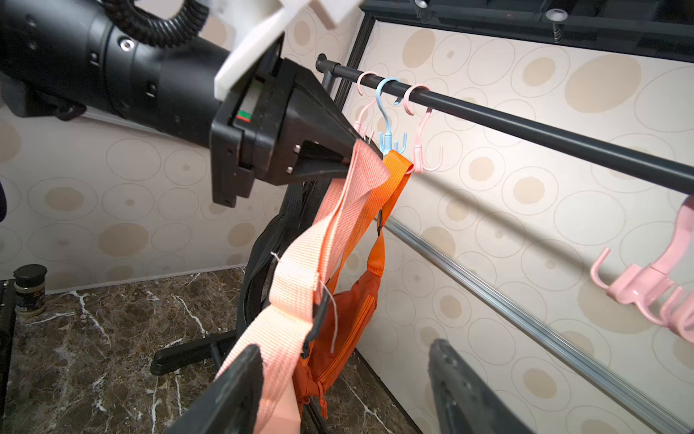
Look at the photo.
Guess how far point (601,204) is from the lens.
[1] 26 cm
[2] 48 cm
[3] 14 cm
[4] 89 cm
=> [2] 48 cm
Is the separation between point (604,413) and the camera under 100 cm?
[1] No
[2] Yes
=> [2] Yes
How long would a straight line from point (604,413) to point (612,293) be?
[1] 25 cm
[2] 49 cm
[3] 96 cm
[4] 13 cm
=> [2] 49 cm
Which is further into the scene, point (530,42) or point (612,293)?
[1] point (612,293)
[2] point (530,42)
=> [2] point (530,42)
